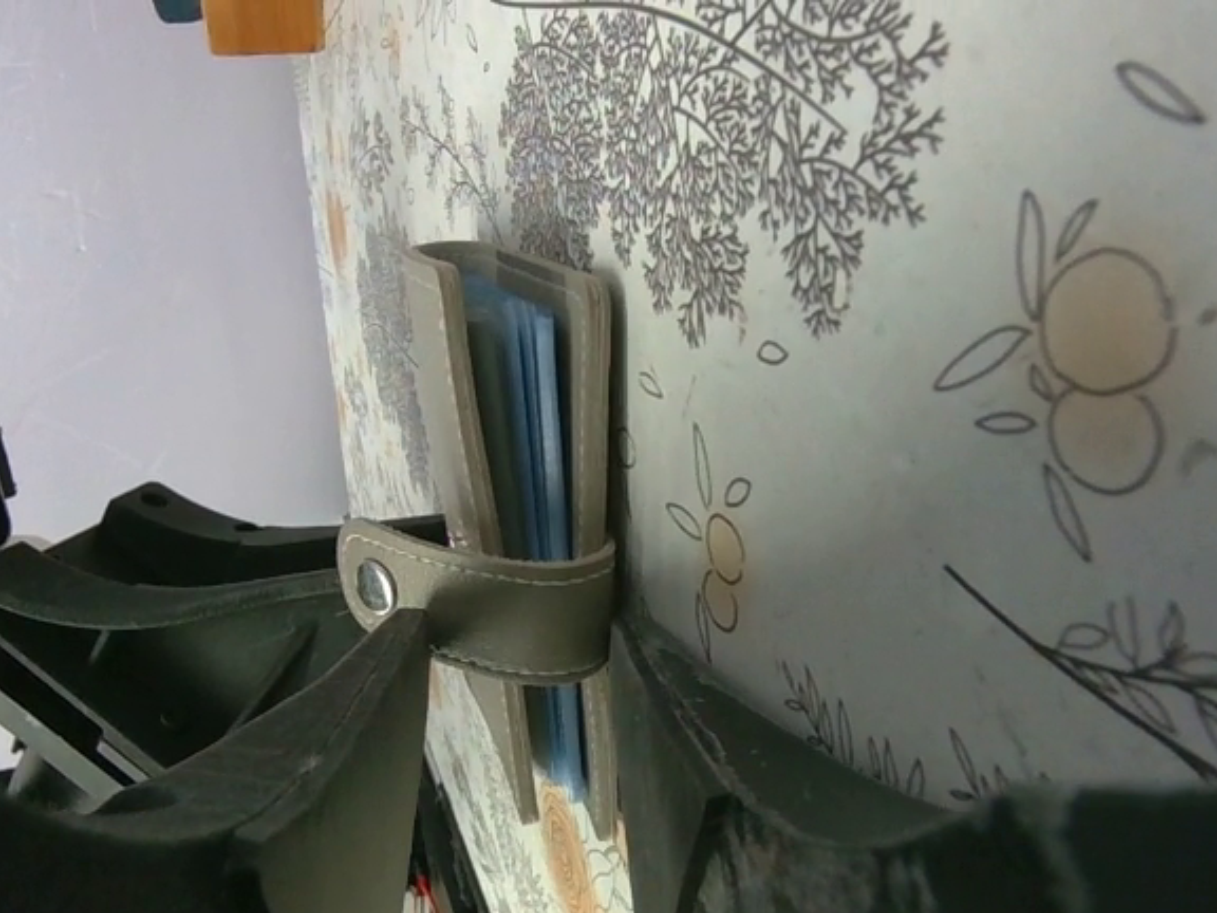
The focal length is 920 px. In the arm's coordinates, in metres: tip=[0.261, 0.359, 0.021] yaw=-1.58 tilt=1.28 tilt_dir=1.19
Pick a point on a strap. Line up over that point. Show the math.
Strap: pixel (518, 611)
Going straight down, the gripper lands at: (519, 629)
Error right in the image ≈ 0.005 m
Error up in the image ≈ 0.007 m
Image right, in the arm's axes = (cos(yaw), sin(yaw)) = (cos(-1.58), sin(-1.58)) = (-0.009, -1.000)
Image up, in the arm's axes = (-sin(yaw), cos(yaw)) = (1.000, -0.009)
Move = error right × image right + error up × image up = 0.005 × (-0.009, -1.000) + 0.007 × (1.000, -0.009) = (0.007, -0.005) m
New position = tip + move = (0.261, 0.359) + (0.007, -0.005) = (0.268, 0.354) m
Length of the move = √(0.007² + (-0.005)²) = 0.009 m
Lined up before moving (within 0.02 m)? 0.009 < 0.02, so yes
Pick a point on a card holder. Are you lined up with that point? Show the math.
Card holder: pixel (569, 290)
Going straight down, the gripper lands at: (519, 629)
Error right in the image ≈ -0.011 m (measured parallel to the ground, though from here the point appears right of the landing spot)
Error up in the image ≈ 0.052 m
Image right, in the arm's axes = (cos(yaw), sin(yaw)) = (cos(-1.58), sin(-1.58)) = (-0.009, -1.000)
Image up, in the arm's axes = (-sin(yaw), cos(yaw)) = (1.000, -0.009)
Move = error right × image right + error up × image up = -0.011 × (-0.009, -1.000) + 0.052 × (1.000, -0.009) = (0.052, 0.011) m
New position = tip + move = (0.261, 0.359) + (0.052, 0.011) = (0.313, 0.370) m
Length of the move = √(0.052² + 0.011²) = 0.053 m
Lined up (within 0.02 m)? 0.053 ≥ 0.02, so no
